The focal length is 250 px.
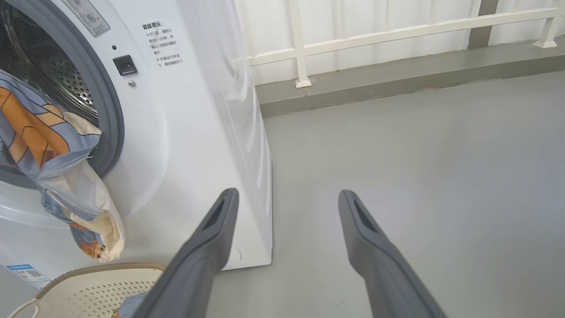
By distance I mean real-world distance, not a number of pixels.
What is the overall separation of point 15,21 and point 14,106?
40.8cm

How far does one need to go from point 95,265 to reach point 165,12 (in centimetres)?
52.1

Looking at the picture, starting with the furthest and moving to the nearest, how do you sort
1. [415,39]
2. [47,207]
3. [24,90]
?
[415,39]
[47,207]
[24,90]

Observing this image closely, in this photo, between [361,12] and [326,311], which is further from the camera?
[361,12]

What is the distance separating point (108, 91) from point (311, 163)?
59.3cm

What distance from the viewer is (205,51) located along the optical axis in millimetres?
298

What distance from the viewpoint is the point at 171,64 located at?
0.283m

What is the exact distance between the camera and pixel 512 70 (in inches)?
39.46

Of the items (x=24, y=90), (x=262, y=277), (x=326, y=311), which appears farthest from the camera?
(x=262, y=277)

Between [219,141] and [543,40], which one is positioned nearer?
[219,141]

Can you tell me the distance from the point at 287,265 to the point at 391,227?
0.249 m

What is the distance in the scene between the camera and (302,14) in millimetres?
968

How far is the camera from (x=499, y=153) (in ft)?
2.252

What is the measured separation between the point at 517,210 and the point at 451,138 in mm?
299

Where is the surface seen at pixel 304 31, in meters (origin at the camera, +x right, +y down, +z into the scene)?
(0.090, -0.515, 1.004)

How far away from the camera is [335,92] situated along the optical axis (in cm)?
104.8

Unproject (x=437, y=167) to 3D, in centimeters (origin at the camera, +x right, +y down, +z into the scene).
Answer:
(43.0, 2.3, 69.2)

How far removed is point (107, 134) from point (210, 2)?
0.239m

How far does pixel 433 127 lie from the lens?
2.752ft

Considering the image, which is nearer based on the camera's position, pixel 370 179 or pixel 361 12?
pixel 370 179

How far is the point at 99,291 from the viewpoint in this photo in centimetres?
48.5

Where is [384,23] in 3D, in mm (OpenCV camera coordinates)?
(421, -552, 1008)

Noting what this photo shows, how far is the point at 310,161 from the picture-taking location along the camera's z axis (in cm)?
81.8
